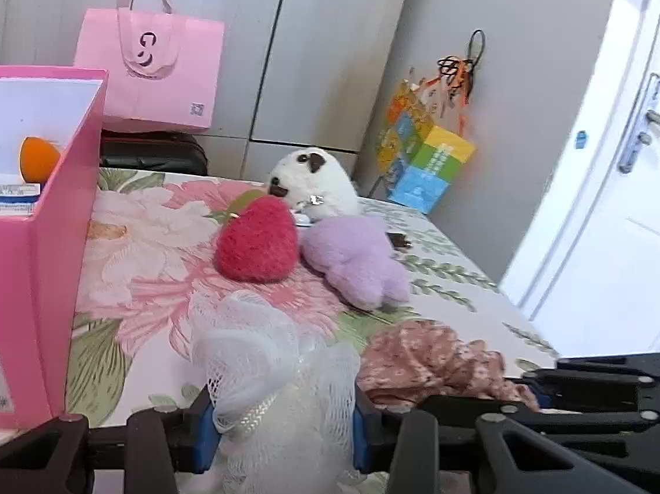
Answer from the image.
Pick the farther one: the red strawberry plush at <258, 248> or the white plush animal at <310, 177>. the white plush animal
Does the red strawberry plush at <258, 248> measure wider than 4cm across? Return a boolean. true
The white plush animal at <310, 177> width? 7.9cm
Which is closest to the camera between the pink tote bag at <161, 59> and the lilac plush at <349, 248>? the lilac plush
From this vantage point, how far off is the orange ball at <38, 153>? 31.9cm
